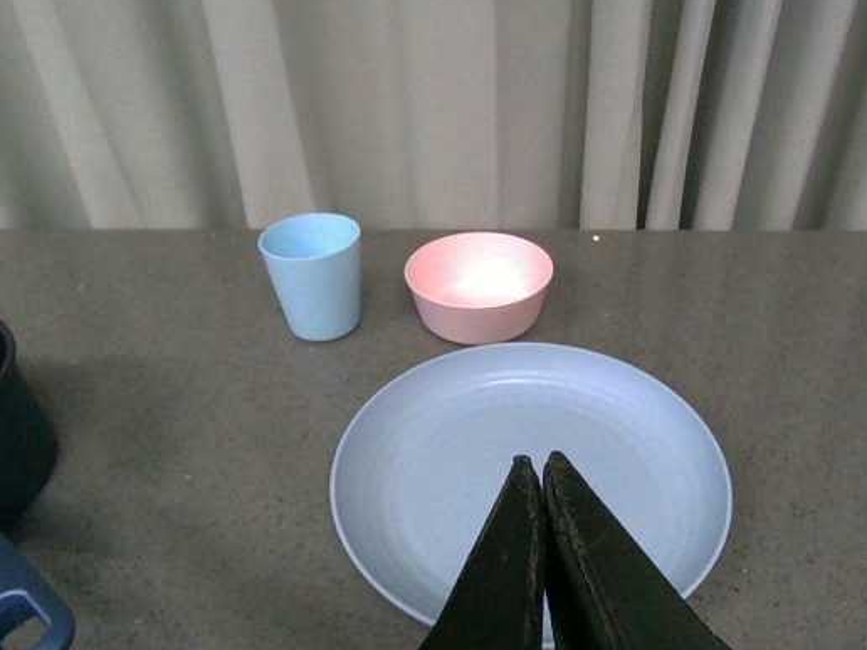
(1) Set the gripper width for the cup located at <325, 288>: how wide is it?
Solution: 6.5 cm.
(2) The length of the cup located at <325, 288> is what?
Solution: 10.2 cm.
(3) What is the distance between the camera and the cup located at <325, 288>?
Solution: 49.8 cm.
